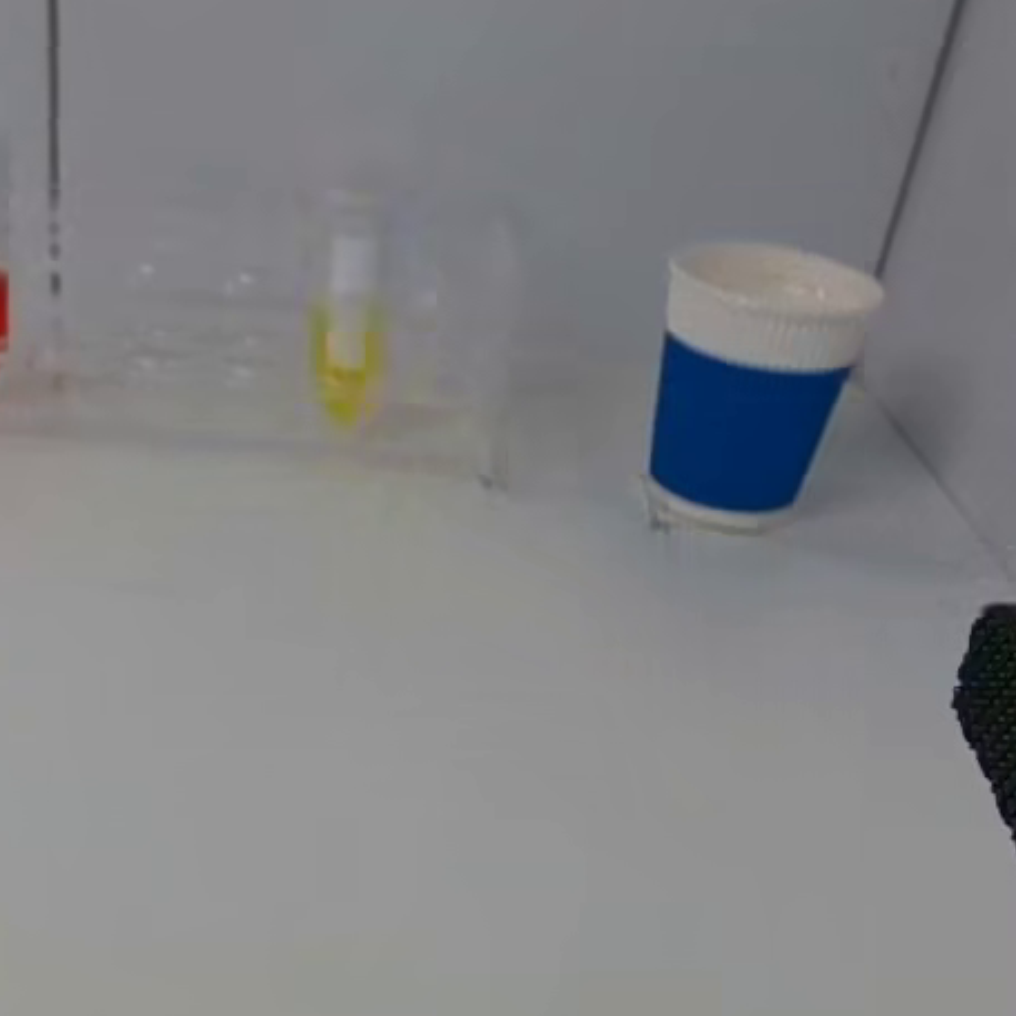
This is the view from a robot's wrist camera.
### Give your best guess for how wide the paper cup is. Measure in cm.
approximately 6.3 centimeters

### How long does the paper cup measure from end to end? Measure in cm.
approximately 10.9 centimeters

